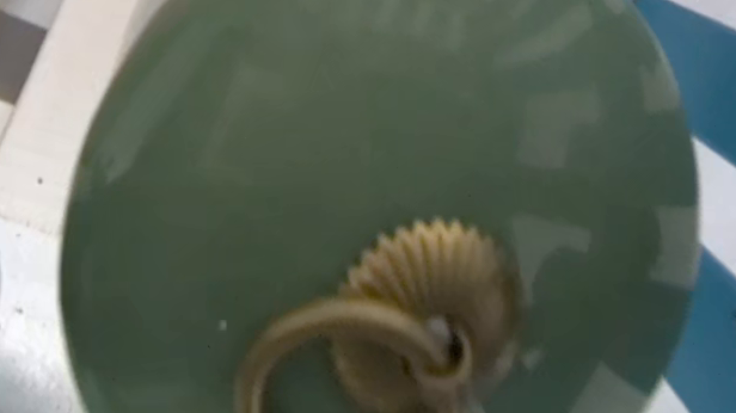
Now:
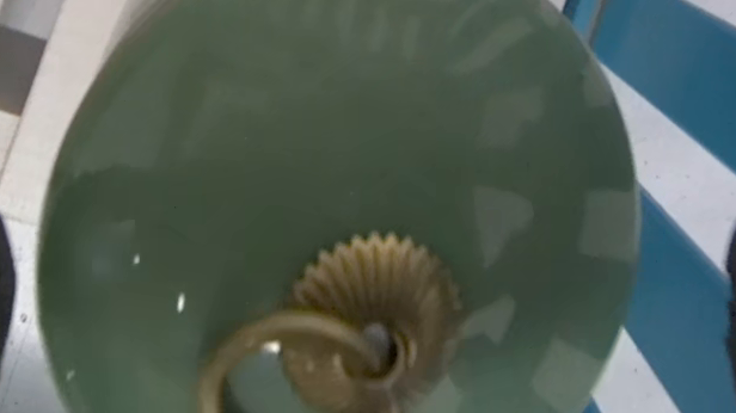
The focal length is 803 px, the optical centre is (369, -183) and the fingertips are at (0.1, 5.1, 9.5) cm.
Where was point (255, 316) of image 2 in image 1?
[308, 303]
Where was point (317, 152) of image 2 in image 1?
[369, 131]
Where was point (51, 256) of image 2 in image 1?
[77, 233]
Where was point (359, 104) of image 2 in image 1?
[413, 82]
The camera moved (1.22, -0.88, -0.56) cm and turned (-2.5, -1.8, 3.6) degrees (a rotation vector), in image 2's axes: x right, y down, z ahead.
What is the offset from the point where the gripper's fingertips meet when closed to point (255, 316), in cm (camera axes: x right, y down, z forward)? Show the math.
In image 1: (308, 303)
Lens distortion: small
Without the rotation = (308, 303) rotated by (2.5, 1.8, -3.6) degrees = (363, 258)
Shift in x = 363 - 255 = 108 px
Pixels from centre = 363 - 369 = -6 px
Depth = (focal length * move right - pixels from centre * move ahead) / shift = (803 * 1.22 - (-6) * (-0.56)) / 108 = (979.66 - 3.36) / 108 = 976.3 / 108 = 9.0 cm
Right of the camera ~ -1.3 cm
Down from the camera ~ 5.3 cm
Offset = (right, down, depth) - fingertips = (-1.3, 5.3, 9.0) - (0.1, 5.1, 9.5) = (-1.4, 0.2, -0.5) cm
Would closing now pinch that exact spot? yes
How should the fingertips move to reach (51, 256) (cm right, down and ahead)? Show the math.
In image 1: (77, 233)
Lens distortion: small
Without the rotation = (77, 233) rotated by (2.5, 1.8, -3.6) degrees = (136, 202)
Shift in x = 136 - 51 = 85 px
Pixels from centre = 136 - 369 = -233 px
Depth = (focal length * move right - pixels from centre * move ahead) / shift = (803 * 1.22 - (-233) * (-0.56)) / 85 = (979.66 - 130.48) / 85 = 849.18 / 85 = 10.0 cm
Right of the camera ~ -4.0 cm
Down from the camera ~ 5.1 cm
Offset = (right, down, depth) - fingertips = (-4.0, 5.1, 10.0) - (0.1, 5.1, 9.5) = (-4.1, 0.0, 0.5) cm
Would closing now pinch that exact spot? maybe
